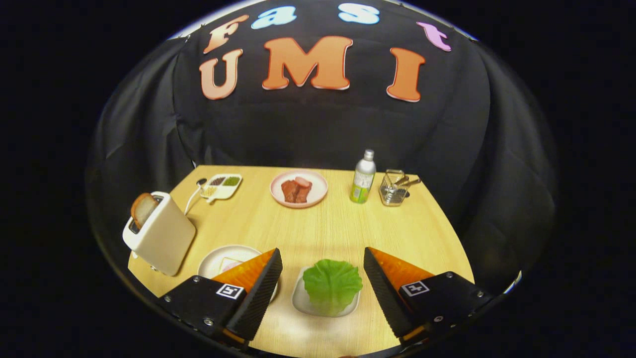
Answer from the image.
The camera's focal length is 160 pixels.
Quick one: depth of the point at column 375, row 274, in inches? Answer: ~4.3 inches
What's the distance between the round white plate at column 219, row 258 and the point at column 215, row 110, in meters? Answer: ~0.823 meters
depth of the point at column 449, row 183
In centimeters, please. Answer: ~68.8 centimeters
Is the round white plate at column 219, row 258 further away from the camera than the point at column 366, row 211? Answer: no
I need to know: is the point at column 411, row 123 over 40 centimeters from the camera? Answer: yes
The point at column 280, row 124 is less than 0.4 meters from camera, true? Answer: no
